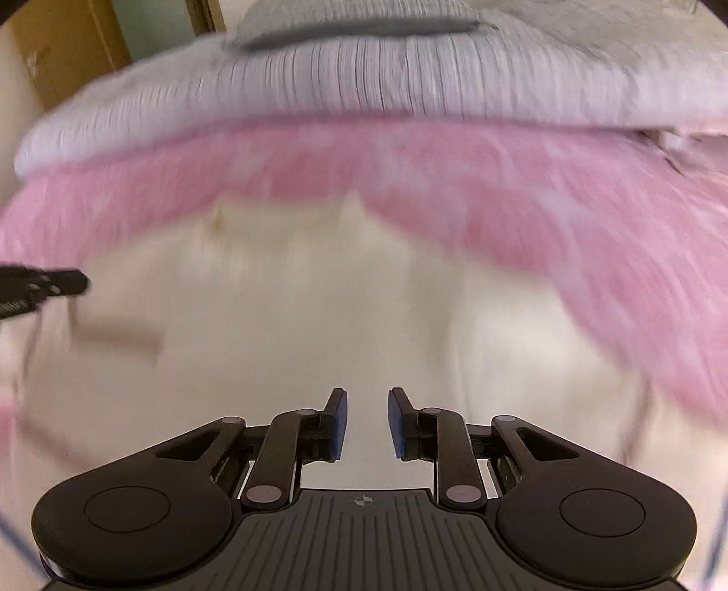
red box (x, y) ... No red box in view.
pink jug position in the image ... Not in this picture.
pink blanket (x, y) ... 546,204
